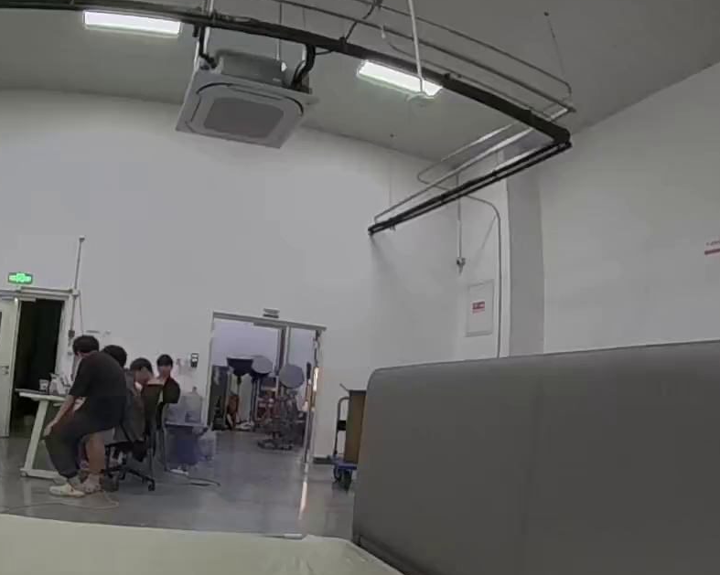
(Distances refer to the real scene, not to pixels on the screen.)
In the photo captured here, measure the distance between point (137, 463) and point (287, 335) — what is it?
11.419 feet

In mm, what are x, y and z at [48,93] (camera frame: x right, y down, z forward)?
(-4420, -3222, 6698)

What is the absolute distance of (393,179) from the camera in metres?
8.949

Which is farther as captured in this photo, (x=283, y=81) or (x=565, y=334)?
(x=565, y=334)

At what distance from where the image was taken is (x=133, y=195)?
22.937 feet

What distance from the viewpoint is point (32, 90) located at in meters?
6.593

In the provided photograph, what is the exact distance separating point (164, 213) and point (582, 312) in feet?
20.598

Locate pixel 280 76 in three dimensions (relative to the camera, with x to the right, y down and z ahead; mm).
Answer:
(-545, -1750, 4121)

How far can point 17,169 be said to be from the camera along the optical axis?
6.284 metres

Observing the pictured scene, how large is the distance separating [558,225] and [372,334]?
11.536 ft

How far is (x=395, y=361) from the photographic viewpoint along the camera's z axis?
831.8 centimetres

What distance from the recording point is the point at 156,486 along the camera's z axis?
421.0cm

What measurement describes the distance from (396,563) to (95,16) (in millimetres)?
6454

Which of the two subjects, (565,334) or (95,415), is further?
(565,334)

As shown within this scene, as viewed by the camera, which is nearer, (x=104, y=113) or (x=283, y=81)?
(x=283, y=81)

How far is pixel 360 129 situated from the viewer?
841.9 centimetres

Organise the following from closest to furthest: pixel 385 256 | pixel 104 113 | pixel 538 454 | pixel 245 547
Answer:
pixel 538 454 → pixel 245 547 → pixel 104 113 → pixel 385 256

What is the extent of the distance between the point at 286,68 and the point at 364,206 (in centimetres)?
449.3

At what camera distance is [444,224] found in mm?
9213

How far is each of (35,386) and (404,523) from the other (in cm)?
657.5

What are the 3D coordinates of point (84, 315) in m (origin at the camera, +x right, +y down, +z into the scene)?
(-3.676, 0.297, 6.331)

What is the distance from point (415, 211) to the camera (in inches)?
295.88

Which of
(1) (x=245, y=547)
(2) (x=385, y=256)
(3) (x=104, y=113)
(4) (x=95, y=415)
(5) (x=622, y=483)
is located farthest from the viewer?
(2) (x=385, y=256)
